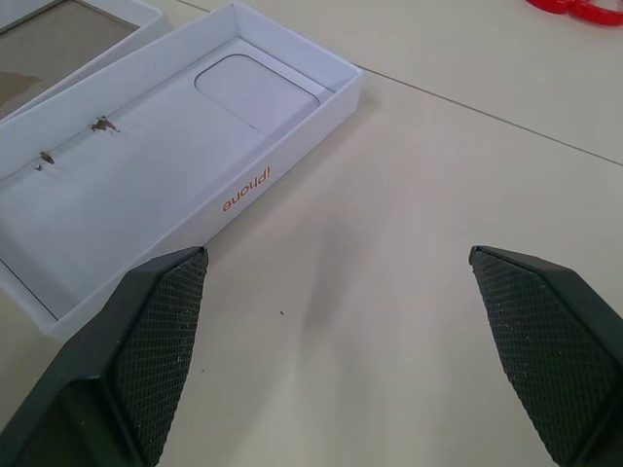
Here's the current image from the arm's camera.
<question>Tell me if point (466, 98) is farther away than point (402, 306). Yes or no?</question>
<answer>Yes</answer>
<question>Which of point (463, 125) or point (103, 78) is the shorter distance from the camera?</question>
<answer>Point (103, 78)</answer>
<question>Looking at this photo, what's the depth of point (250, 187)? [inches]</question>
<answer>7.2 inches</answer>
